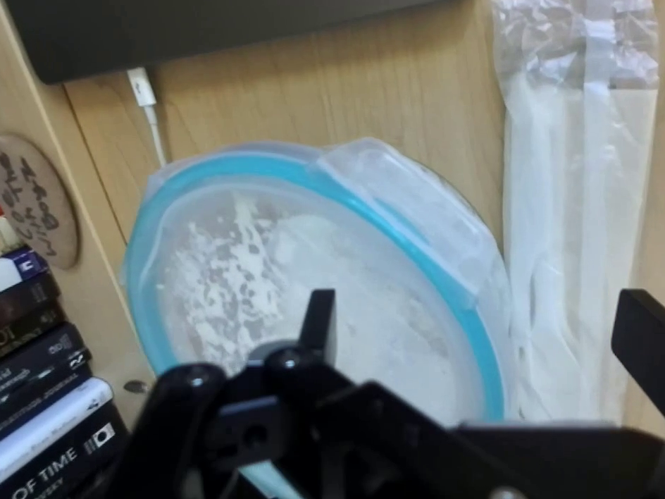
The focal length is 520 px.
Question: Let me check the distance from the spot at (x=87, y=69) to the spot at (x=663, y=290).
A) 59.1 centimetres B) 29.3 centimetres
Answer: B

Question: Which of the two, the spot at (x=414, y=402) or the spot at (x=87, y=69), is further from the camera?
A) the spot at (x=414, y=402) B) the spot at (x=87, y=69)
Answer: B

Question: how about the spot at (x=663, y=290), is it farther than 10 centimetres from the camera
A) Yes B) No
Answer: A

Question: What is the true 3D distance from the spot at (x=96, y=304) to the spot at (x=285, y=364)?
A) 13.9 centimetres B) 30.0 centimetres
Answer: B

